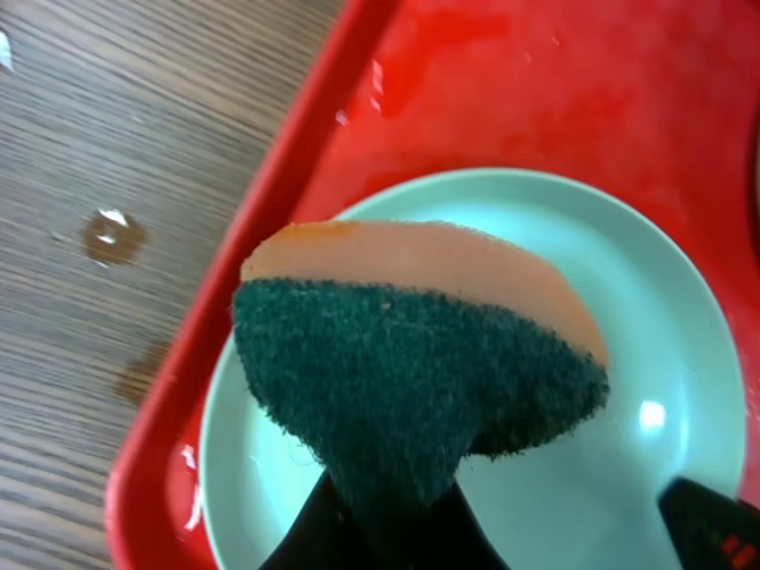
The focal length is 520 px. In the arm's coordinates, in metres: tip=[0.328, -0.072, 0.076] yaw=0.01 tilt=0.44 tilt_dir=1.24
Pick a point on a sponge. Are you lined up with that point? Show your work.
Sponge: pixel (412, 374)
Going straight down, the gripper lands at: (385, 468)
Gap right in the image ≈ -0.001 m
Gap up in the image ≈ 0.023 m
Image right, in the arm's axes = (cos(yaw), sin(yaw)) = (cos(0.01), sin(0.01)) = (1.000, 0.010)
Image up, in the arm's axes = (-sin(yaw), cos(yaw)) = (-0.010, 1.000)
Move = gap right * image right + gap up * image up = -0.001 * (1.000, 0.010) + 0.023 * (-0.010, 1.000) = (-0.001, 0.023) m
New position = tip + move = (0.328, -0.072) + (-0.001, 0.023) = (0.327, -0.049) m
Distance to move = sqrt((-0.001)^2 + 0.023^2) = 0.023 m
Lined up (within 0.02 m)? 0.023 >= 0.02, so no
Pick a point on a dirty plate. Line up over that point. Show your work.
Dirty plate: pixel (564, 499)
Going straight down, the gripper lands at: (385, 468)
Gap right in the image ≈ 0.082 m
Gap up in the image ≈ -0.052 m
Image right, in the arm's axes = (cos(yaw), sin(yaw)) = (cos(0.01), sin(0.01)) = (1.000, 0.010)
Image up, in the arm's axes = (-sin(yaw), cos(yaw)) = (-0.010, 1.000)
Move = gap right * image right + gap up * image up = 0.082 * (1.000, 0.010) + (-0.052) * (-0.010, 1.000) = (0.083, -0.051) m
New position = tip + move = (0.328, -0.072) + (0.083, -0.051) = (0.411, -0.123) m
Distance to move = sqrt(0.083^2 + (-0.051)^2) = 0.097 m
Already lined up (within 0.02 m)? 0.097 >= 0.02, so no
